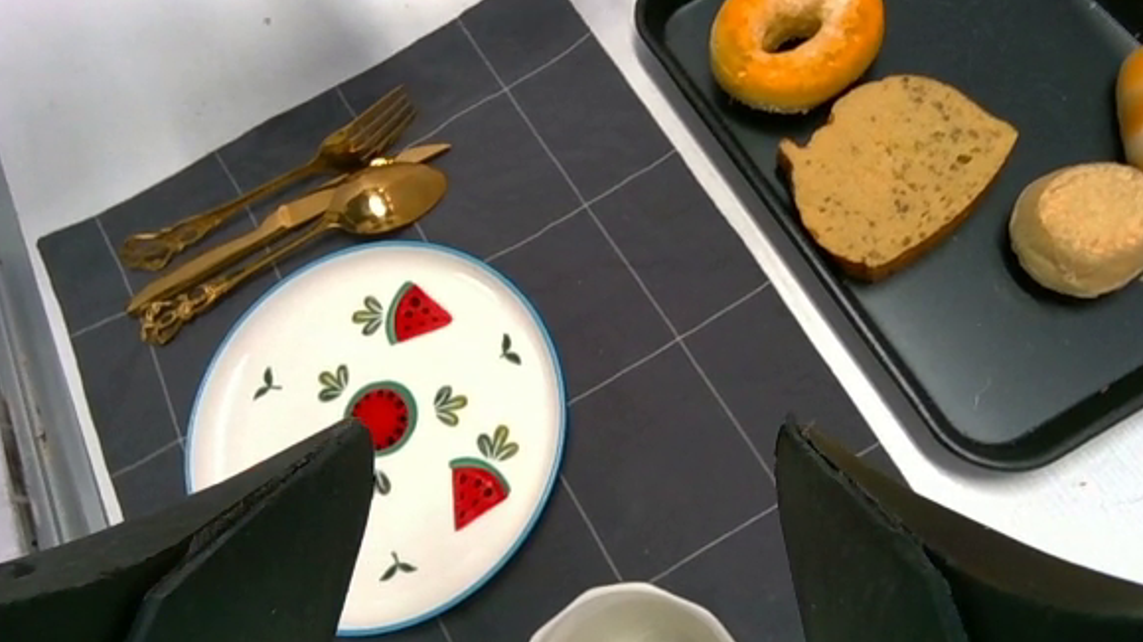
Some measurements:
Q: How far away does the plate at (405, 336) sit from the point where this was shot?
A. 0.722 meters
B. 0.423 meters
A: B
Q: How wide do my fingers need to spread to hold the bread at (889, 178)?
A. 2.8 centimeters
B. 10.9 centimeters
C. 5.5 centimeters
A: B
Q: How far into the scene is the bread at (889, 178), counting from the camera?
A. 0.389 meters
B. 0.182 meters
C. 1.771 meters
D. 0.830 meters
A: A
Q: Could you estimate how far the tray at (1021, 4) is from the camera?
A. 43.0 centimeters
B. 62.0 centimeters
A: A
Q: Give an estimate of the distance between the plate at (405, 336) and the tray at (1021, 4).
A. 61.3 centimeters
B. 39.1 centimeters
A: B
